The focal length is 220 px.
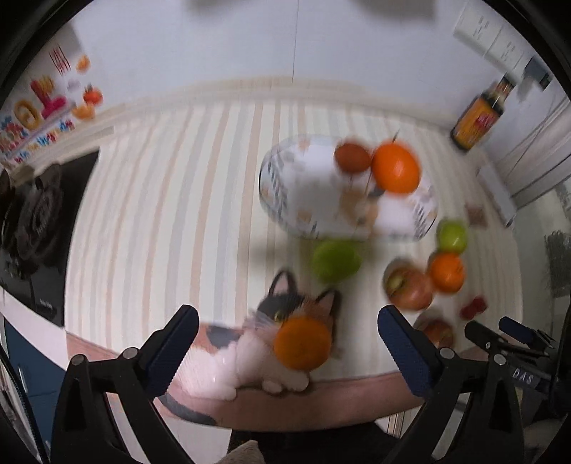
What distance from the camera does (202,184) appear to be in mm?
307

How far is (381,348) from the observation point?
25.0 centimetres

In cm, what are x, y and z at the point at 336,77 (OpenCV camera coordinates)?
(9.1, -30.4, 31.4)

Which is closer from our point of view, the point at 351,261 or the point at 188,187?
the point at 351,261

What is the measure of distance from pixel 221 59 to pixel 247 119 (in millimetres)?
130

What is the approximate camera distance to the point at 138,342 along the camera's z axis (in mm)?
237

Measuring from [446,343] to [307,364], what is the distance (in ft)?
0.61

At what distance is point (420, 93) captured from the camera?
1.013ft

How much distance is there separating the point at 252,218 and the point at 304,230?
0.246ft

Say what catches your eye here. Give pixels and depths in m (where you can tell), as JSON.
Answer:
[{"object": "black stove", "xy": [32, 221]}, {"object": "brown fruit", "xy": [353, 157], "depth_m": 0.269}, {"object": "patterned oval plate", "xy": [314, 199], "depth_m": 0.298}, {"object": "toy cat", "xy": [257, 353], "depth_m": 0.245}, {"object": "sauce bottle", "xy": [479, 116]}]

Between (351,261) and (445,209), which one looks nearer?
(351,261)

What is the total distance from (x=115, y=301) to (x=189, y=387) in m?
0.17

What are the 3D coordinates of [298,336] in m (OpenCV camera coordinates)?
(0.011, 0.097, 0.213)

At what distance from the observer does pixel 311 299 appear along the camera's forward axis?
0.27 m

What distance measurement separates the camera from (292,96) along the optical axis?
0.35 metres

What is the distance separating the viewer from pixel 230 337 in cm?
25.0

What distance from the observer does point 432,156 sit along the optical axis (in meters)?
0.35

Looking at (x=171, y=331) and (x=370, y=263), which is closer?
(x=171, y=331)
